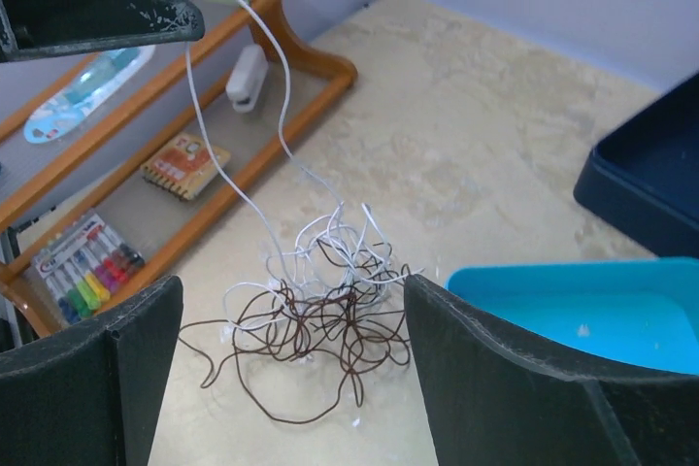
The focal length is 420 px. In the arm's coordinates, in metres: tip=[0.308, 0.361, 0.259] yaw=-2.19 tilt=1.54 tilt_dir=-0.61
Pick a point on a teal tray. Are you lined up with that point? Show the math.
Teal tray: pixel (615, 310)
Spot straight below the gripper: (370, 435)
Gap right in the picture ≈ 0.209 m
Gap up in the picture ≈ 0.081 m
Picture right, in the arm's axes = (cos(yaw), sin(yaw)) = (cos(-2.19), sin(-2.19)) = (-0.580, -0.814)
Picture up, in the arm's axes = (-sin(yaw), cos(yaw)) = (0.814, -0.580)
Move = gap right × picture right + gap up × picture up = 0.209 × (-0.580, -0.814) + 0.081 × (0.814, -0.580) = (-0.055, -0.217) m
Goal = tip + move = (0.308, 0.361) + (-0.055, -0.217) = (0.253, 0.144) m
Length of the move = √((-0.055)² + (-0.217)²) = 0.224 m
Lined up (within 0.02 m)? 0.224 ≥ 0.02, so no
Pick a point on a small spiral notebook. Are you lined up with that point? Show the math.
Small spiral notebook: pixel (181, 170)
Spot straight below the gripper: (370, 435)
Gap right in the picture ≈ -0.201 m
Gap up in the picture ≈ 0.311 m
Picture right, in the arm's axes = (cos(yaw), sin(yaw)) = (cos(-2.19), sin(-2.19)) = (-0.580, -0.814)
Picture up, in the arm's axes = (-sin(yaw), cos(yaw)) = (0.814, -0.580)
Move = gap right × picture right + gap up × picture up = -0.201 × (-0.580, -0.814) + 0.311 × (0.814, -0.580) = (0.370, -0.017) m
Goal = tip + move = (0.308, 0.361) + (0.370, -0.017) = (0.678, 0.344) m
Length of the move = √(0.370² + (-0.017)²) = 0.370 m
Lined up (within 0.02 m)? 0.370 ≥ 0.02, so no
